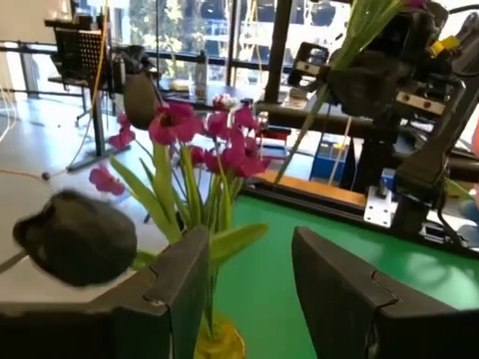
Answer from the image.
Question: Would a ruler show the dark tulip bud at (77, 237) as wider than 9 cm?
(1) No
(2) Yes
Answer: (1) No

